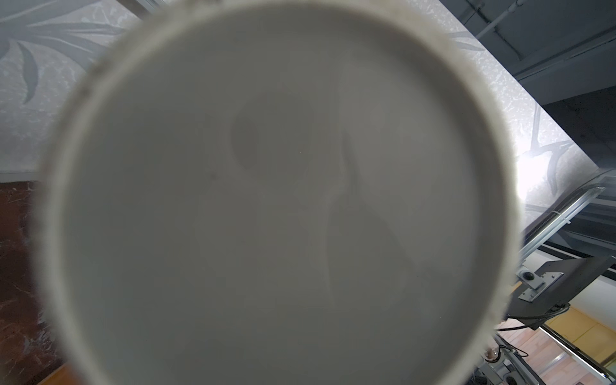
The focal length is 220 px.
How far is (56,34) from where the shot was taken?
0.34 m

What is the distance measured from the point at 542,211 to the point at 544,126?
239mm

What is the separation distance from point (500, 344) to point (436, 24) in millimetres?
949

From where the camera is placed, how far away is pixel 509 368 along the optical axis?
2.178 feet

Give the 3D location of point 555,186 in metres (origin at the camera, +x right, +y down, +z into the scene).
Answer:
(0.760, -0.014, 0.658)

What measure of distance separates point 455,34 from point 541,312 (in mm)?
708

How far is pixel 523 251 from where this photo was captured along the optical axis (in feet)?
2.20

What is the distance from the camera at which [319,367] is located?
0.06m

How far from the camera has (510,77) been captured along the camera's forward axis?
628 mm

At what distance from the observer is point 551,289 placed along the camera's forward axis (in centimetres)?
56.7

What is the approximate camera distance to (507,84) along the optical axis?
2.063 feet

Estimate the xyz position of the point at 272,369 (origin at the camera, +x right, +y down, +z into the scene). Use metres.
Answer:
(-0.008, 0.039, 0.051)

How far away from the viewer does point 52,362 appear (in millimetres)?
266

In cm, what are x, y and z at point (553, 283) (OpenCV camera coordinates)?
(67.2, 23.2, 58.6)

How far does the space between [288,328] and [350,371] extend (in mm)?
19

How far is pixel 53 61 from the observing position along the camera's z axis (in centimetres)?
35.4
